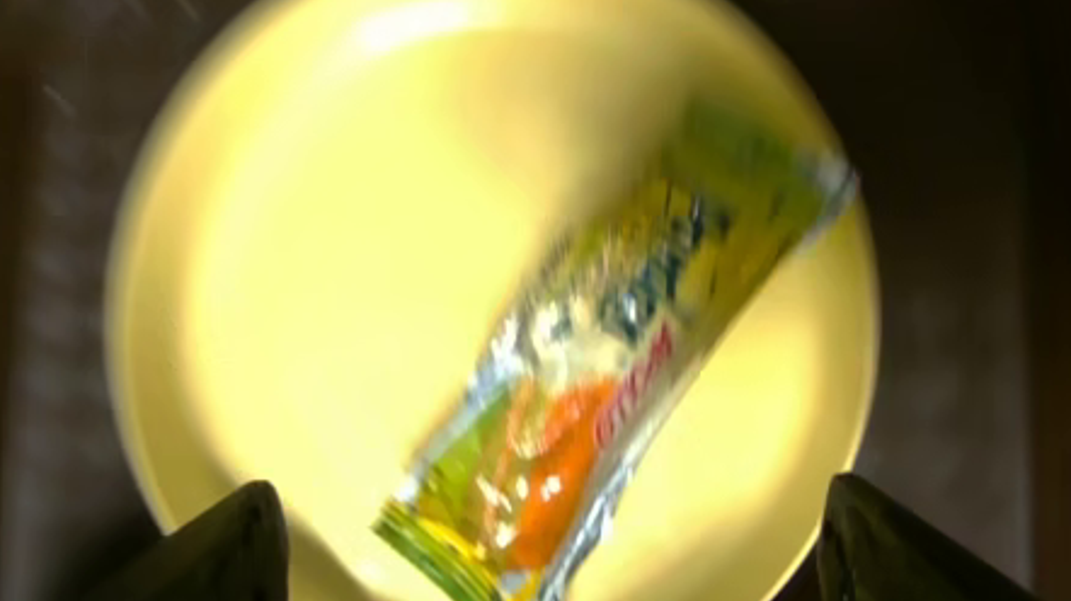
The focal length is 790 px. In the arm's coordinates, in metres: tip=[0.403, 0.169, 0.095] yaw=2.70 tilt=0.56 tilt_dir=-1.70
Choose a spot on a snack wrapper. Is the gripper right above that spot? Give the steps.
Snack wrapper: at (619, 386)
Spot straight below the gripper: (611, 450)
Offset right in the image ≈ 0.002 m
Offset up in the image ≈ 0.015 m
Image right, in the arm's axes = (cos(yaw), sin(yaw)) = (cos(2.70), sin(2.70)) = (-0.904, 0.427)
Image up, in the arm's axes = (-sin(yaw), cos(yaw)) = (-0.427, -0.904)
Move = offset right × image right + offset up × image up = 0.002 × (-0.904, 0.427) + 0.015 × (-0.427, -0.904) = (-0.008, -0.013) m
Goal = tip + move = (0.403, 0.169) + (-0.008, -0.013) = (0.395, 0.156) m
Length of the move = √((-0.008)² + (-0.013)²) = 0.015 m
Lined up (within 0.02 m)? 0.015 < 0.02, so yes
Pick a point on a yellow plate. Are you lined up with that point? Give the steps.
Yellow plate: at (306, 241)
Spot straight below the gripper: (611, 450)
Offset right in the image ≈ -0.082 m
Offset up in the image ≈ 0.051 m
Image right, in the arm's axes = (cos(yaw), sin(yaw)) = (cos(2.70), sin(2.70)) = (-0.904, 0.427)
Image up, in the arm's axes = (-sin(yaw), cos(yaw)) = (-0.427, -0.904)
Move = offset right × image right + offset up × image up = -0.082 × (-0.904, 0.427) + 0.051 × (-0.427, -0.904) = (0.052, -0.081) m
Goal = tip + move = (0.403, 0.169) + (0.052, -0.081) = (0.455, 0.088) m
Length of the move = √(0.052² + (-0.081)²) = 0.096 m
Lined up (within 0.02 m)? 0.096 ≥ 0.02, so no
